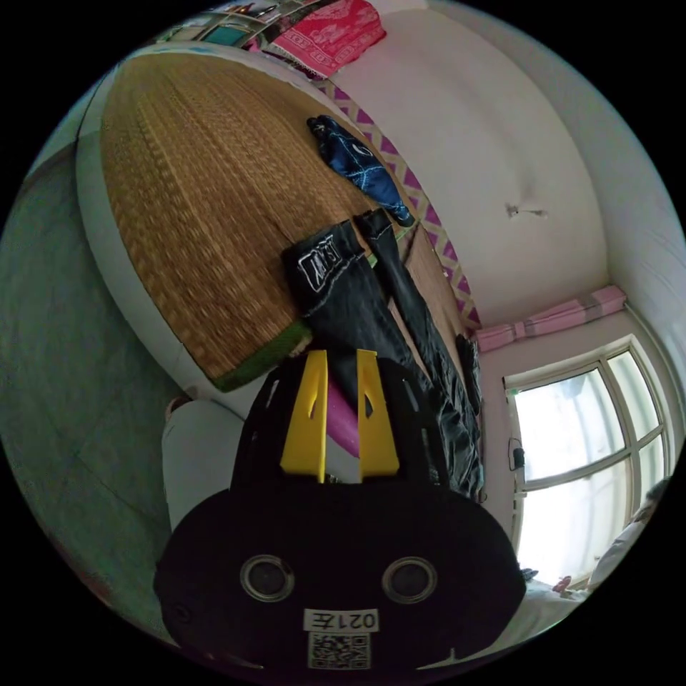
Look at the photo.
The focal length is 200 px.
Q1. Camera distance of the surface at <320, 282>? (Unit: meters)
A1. 0.20m

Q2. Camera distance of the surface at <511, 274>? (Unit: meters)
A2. 2.01m

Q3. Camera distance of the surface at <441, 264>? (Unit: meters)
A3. 2.25m

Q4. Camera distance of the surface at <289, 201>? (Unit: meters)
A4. 0.23m

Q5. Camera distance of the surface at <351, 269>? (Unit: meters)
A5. 0.27m

